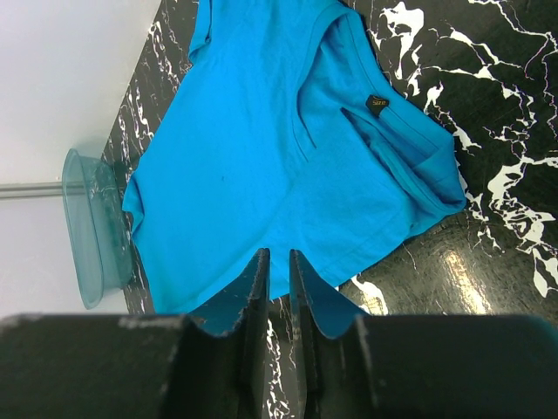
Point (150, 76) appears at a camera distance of 60.5 cm.
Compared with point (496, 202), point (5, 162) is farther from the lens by 53.5 cm.
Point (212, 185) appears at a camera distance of 48.0 cm.
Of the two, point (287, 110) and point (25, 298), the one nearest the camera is point (287, 110).
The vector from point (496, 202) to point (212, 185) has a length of 35.3 cm.
